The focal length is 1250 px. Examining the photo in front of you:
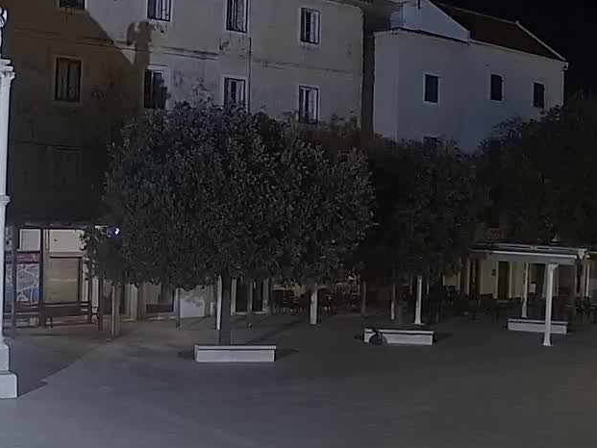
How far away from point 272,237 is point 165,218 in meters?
2.52

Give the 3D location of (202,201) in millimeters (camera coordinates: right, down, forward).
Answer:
(-2092, -485, 27358)

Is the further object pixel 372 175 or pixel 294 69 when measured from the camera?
pixel 294 69

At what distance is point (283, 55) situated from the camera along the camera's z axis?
1667 inches

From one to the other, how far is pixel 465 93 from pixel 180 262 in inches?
906

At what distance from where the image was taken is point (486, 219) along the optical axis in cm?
4536

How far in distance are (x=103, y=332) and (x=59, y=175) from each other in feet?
17.2

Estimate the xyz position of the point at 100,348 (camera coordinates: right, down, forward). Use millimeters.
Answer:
(-4745, 2989, 30012)

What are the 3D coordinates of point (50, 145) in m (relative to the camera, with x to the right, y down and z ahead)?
(-7.10, -2.23, 36.08)

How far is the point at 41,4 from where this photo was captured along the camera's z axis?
3672cm

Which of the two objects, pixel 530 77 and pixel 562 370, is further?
pixel 530 77

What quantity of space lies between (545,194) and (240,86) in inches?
446

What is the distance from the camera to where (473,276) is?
4842cm

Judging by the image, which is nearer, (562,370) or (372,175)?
(562,370)

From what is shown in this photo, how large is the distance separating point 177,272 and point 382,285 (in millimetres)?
13103

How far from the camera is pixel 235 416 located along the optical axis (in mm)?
21114

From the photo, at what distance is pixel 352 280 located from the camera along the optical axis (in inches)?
1640

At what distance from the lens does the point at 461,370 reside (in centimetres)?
2801

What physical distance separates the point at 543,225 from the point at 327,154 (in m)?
9.91

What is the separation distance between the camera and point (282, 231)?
28.4 meters

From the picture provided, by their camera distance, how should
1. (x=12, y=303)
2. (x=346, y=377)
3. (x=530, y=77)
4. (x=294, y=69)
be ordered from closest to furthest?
1. (x=346, y=377)
2. (x=12, y=303)
3. (x=294, y=69)
4. (x=530, y=77)

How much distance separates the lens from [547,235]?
4414 cm

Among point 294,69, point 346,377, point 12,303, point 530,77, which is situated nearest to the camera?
point 346,377
